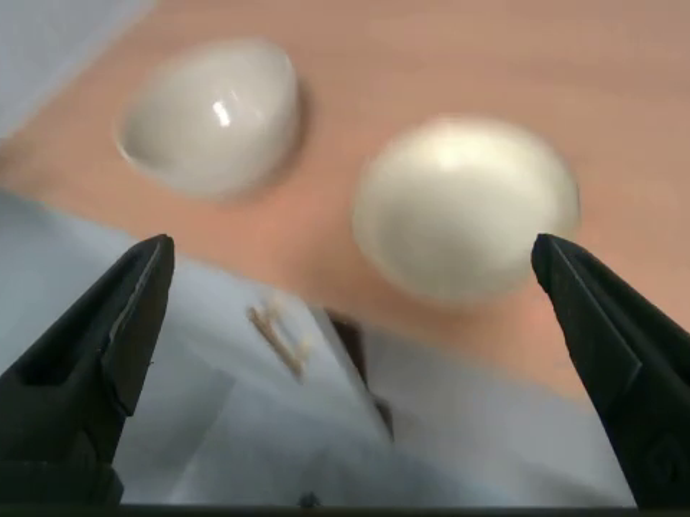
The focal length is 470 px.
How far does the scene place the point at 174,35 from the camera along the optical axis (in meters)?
0.601

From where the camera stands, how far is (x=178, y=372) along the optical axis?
3.117 ft

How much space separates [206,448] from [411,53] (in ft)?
3.189

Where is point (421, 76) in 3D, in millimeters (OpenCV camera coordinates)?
(69, -165, 430)

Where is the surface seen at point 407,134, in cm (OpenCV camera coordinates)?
(5.1, -10.4, 39.4)

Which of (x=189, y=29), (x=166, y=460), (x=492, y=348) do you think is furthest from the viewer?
(x=166, y=460)

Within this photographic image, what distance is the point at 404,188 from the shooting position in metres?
0.356

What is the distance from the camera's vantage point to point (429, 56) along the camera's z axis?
444 millimetres

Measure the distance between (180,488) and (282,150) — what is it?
95.4 centimetres

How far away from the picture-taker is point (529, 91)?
15.27 inches

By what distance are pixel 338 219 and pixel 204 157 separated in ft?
0.527

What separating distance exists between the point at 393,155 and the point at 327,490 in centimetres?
83.4

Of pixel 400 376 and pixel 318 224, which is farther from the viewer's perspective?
pixel 400 376

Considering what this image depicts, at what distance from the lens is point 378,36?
0.482 m

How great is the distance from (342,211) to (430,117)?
0.117m

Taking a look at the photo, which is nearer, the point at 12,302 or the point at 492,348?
the point at 492,348

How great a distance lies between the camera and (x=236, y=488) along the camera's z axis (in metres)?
1.012

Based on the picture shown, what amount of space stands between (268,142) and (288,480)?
2.822 feet

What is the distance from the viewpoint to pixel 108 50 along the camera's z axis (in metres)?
0.611

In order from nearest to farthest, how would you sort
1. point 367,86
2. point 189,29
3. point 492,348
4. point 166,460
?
point 492,348
point 367,86
point 189,29
point 166,460

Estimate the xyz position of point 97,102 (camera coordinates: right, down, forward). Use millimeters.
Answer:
(-300, -189, 550)

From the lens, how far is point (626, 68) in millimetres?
377

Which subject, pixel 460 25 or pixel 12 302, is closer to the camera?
pixel 460 25
